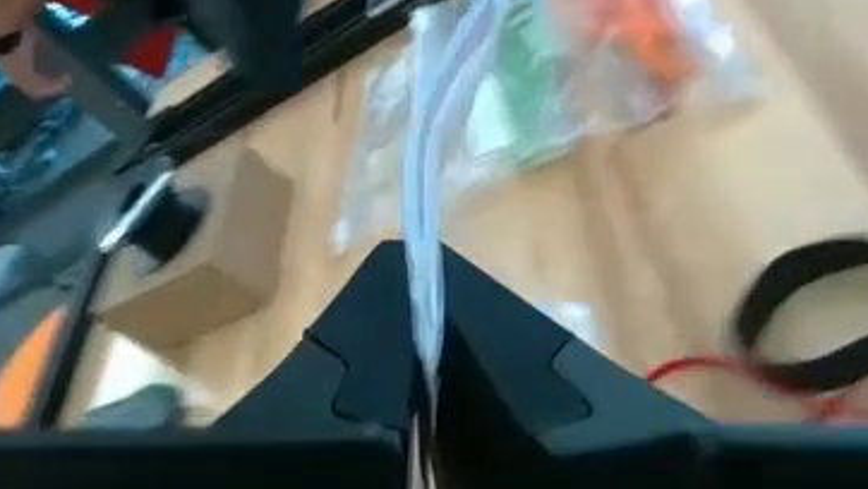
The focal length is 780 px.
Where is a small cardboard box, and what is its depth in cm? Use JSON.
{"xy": [166, 305], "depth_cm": 47.7}
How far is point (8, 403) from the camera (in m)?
0.71
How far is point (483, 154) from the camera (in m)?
0.39
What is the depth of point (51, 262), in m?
2.00
